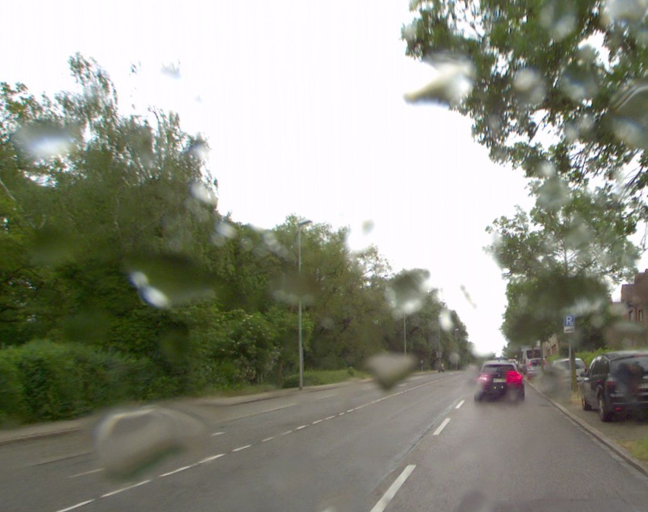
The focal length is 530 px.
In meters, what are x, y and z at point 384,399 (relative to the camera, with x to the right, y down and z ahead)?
(2.35, 5.48, 20.67)

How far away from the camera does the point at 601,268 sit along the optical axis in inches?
789

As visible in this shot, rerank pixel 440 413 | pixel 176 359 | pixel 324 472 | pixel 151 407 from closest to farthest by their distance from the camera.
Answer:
pixel 324 472 → pixel 440 413 → pixel 151 407 → pixel 176 359

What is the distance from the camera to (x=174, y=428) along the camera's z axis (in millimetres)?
15293

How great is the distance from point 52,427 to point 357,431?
9.68 meters

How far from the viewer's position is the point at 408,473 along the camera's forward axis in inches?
265

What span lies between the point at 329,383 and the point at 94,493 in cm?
3470

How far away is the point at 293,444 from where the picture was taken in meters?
9.93

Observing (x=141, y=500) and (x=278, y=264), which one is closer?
(x=141, y=500)

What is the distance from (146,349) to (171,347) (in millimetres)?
1447

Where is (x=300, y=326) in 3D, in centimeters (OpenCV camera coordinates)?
(-119, 422, 3387)

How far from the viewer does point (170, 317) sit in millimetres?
23430

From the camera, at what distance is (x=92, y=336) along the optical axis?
23.4m

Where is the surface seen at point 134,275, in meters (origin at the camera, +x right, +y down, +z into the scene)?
(-6.31, 0.87, 21.83)

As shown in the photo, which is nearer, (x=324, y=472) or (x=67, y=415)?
(x=324, y=472)

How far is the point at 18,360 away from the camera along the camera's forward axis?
17.7 meters

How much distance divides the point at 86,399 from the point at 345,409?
8.35 meters

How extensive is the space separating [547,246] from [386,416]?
8.93 metres

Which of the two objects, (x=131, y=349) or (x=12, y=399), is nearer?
(x=12, y=399)

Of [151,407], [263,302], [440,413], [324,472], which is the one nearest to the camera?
[324,472]

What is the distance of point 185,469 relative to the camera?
26.6 feet

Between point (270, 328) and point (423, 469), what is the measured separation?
25710 mm

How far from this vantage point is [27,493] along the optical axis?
293 inches
